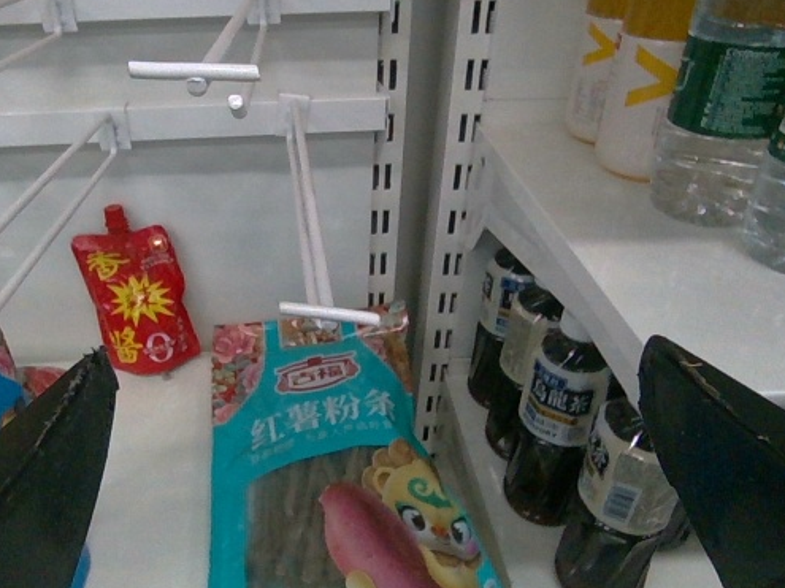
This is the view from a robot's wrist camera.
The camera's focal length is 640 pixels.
Between the sweet potato and the small red spouted pouch, the distance is ten inches.
Looking at the small red spouted pouch and the sweet potato, the camera sits closer to the sweet potato.
The small red spouted pouch is approximately four inches in width.
